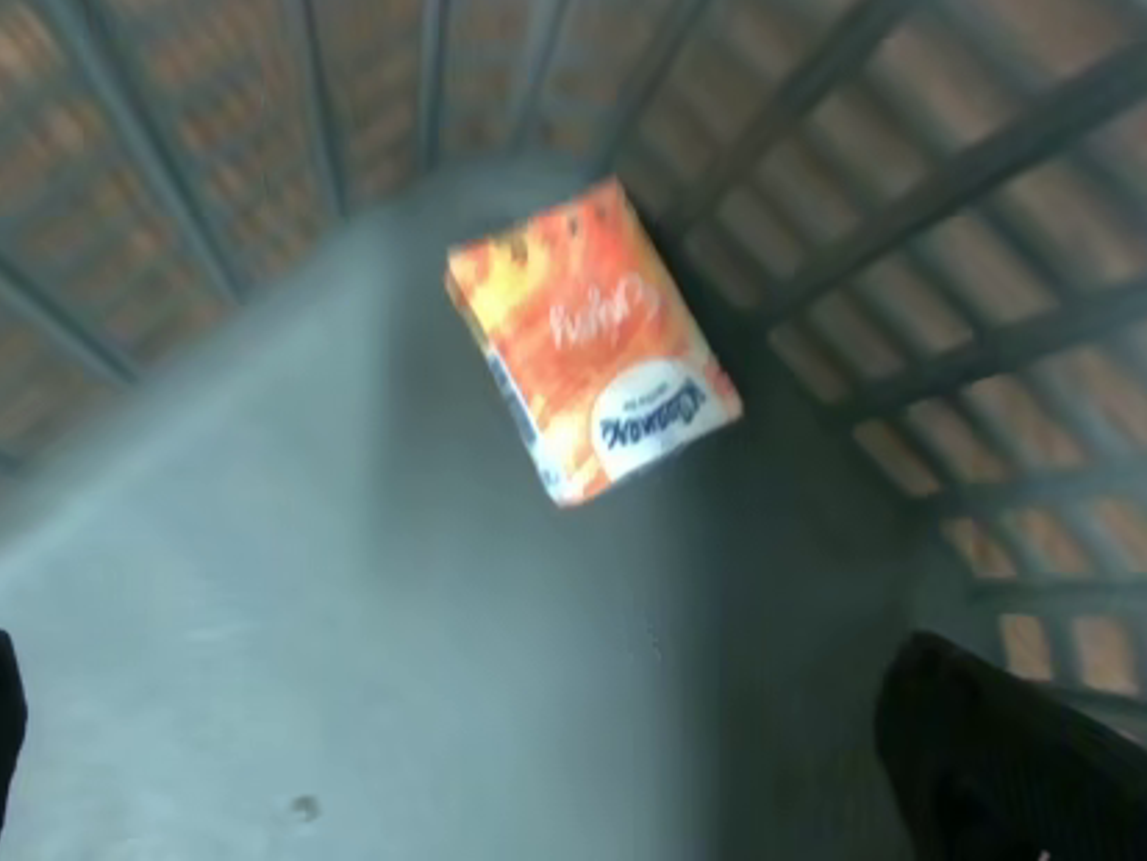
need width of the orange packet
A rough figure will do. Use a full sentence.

To grasp the orange packet, the gripper must open about 6 centimetres.

